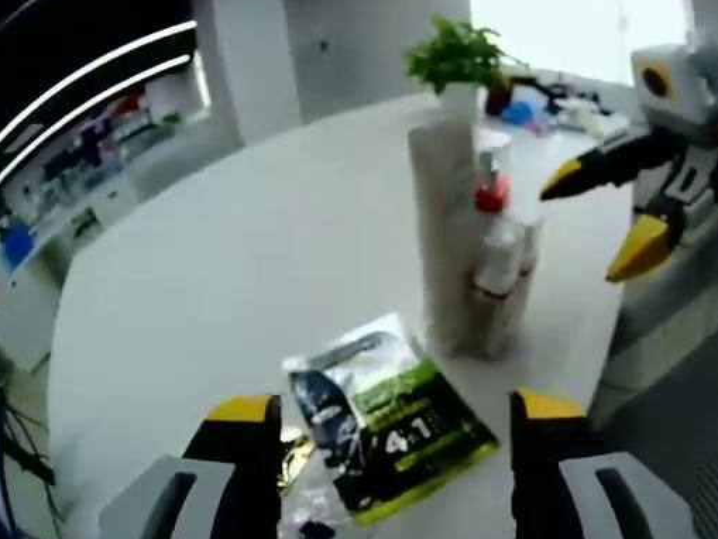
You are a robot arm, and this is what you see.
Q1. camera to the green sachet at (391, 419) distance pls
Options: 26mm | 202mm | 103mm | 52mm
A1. 202mm

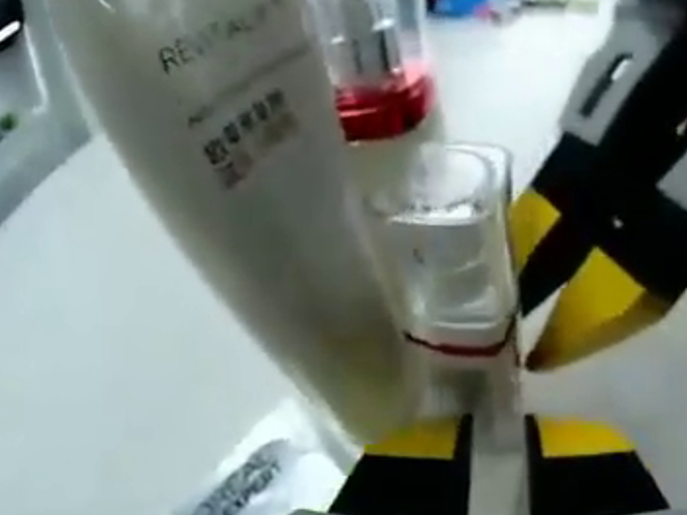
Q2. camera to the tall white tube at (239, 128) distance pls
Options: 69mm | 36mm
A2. 69mm

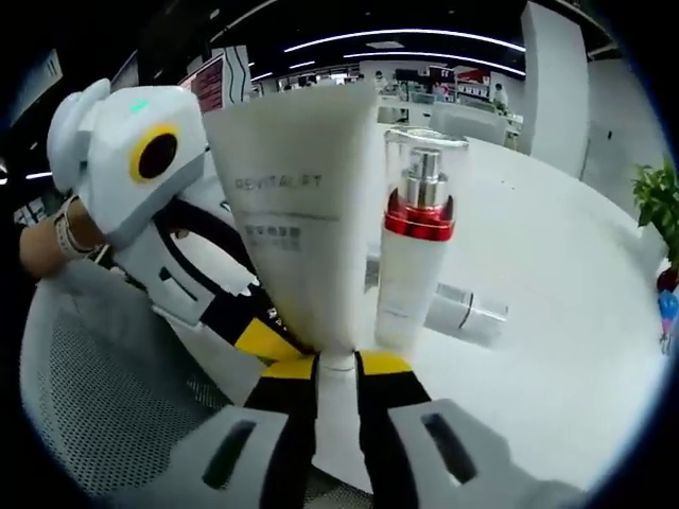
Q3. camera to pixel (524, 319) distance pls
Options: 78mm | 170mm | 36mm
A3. 170mm

